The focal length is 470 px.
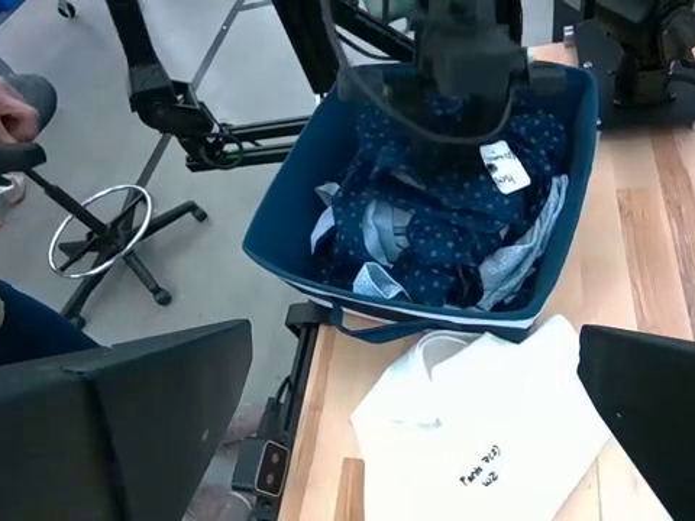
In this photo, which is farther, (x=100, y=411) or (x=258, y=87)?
(x=258, y=87)

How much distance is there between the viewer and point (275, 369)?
1.538 m

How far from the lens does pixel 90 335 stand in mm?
1894

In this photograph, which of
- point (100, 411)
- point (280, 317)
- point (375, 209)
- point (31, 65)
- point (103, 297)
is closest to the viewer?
point (100, 411)

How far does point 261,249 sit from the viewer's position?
0.453m

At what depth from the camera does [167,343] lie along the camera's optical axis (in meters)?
0.082

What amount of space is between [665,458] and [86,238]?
2190mm

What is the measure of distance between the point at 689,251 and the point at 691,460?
0.461m

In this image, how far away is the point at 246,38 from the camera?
111.24 inches

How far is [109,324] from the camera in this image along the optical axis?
1890 millimetres

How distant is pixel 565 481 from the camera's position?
0.367 meters

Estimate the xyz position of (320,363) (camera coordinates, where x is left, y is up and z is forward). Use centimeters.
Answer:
(2.8, -11.2, 50.9)

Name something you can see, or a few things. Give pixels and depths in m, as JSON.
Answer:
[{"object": "navy dotted cloth", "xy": [443, 188], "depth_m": 0.429}]

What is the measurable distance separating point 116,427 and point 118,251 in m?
2.030

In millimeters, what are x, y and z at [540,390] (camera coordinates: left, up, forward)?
(-167, -112, 395)

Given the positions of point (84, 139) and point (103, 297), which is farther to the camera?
point (84, 139)

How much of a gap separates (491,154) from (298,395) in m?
0.312

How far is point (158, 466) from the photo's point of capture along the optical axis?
7.8cm
